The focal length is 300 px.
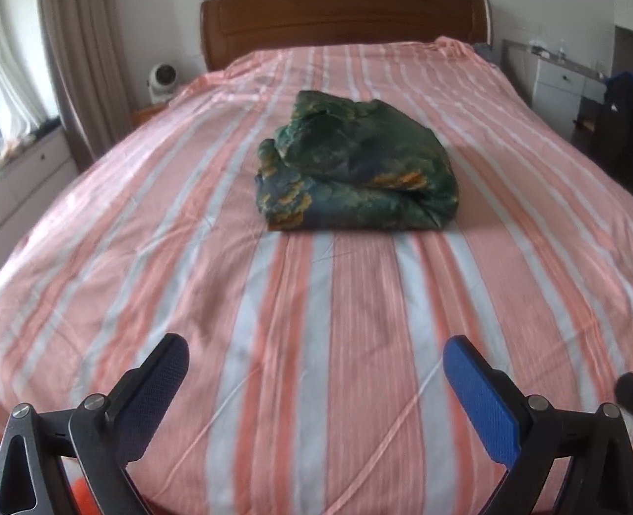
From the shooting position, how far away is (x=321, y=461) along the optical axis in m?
0.189

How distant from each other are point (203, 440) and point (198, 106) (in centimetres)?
107.5

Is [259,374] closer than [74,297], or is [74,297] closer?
[259,374]

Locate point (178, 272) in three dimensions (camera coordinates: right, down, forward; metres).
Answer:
(-0.168, 0.018, 0.342)

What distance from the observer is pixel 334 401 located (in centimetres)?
22.6

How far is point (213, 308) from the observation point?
0.991 ft

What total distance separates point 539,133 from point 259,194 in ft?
2.760

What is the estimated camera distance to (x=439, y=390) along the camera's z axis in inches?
8.80

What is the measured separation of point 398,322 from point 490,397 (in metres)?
0.214

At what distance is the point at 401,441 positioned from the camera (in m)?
0.196

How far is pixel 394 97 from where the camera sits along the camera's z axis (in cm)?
92.4

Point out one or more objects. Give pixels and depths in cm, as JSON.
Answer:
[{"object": "bed", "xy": [317, 343], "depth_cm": 26.8}, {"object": "dark green patterned garment", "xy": [354, 170], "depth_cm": 37.2}, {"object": "wooden headboard", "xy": [342, 18], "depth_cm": 139.5}, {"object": "white fan", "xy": [162, 82], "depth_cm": 162.1}]

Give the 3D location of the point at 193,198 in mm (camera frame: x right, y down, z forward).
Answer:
(-204, -97, 469)

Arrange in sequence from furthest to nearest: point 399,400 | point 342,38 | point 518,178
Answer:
1. point 342,38
2. point 518,178
3. point 399,400

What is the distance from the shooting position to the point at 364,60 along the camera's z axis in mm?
1240

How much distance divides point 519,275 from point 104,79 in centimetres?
223.1

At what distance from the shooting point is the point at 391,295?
305mm

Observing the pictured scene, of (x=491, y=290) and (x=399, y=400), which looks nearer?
(x=399, y=400)
